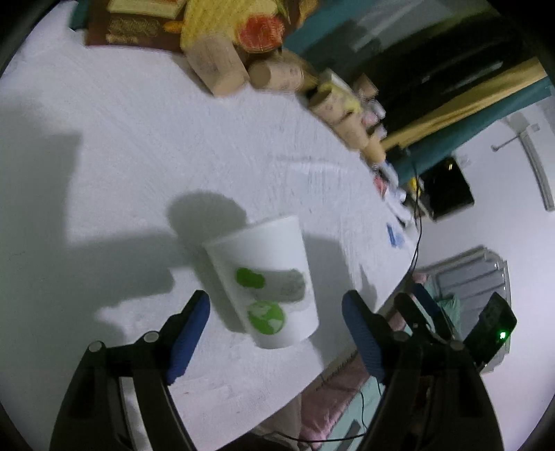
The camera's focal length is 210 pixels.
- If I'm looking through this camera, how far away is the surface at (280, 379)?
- Seen from the camera, the surface at (280, 379) lies at a depth of 16.4cm.
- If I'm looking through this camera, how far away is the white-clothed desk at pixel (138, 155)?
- Seen from the camera, the white-clothed desk at pixel (138, 155) lies at a depth of 14.9cm.
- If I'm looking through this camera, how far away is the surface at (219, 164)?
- Seen from the camera, the surface at (219, 164) lies at a depth of 20.4cm.
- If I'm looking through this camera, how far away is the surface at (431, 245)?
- Seen from the camera, the surface at (431, 245) lies at a depth of 165.0cm.
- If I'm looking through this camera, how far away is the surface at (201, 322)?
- Seen from the camera, the surface at (201, 322) lies at a depth of 10.2cm.
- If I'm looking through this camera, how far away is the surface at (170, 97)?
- Seen from the camera, the surface at (170, 97) lies at a depth of 18.9cm.
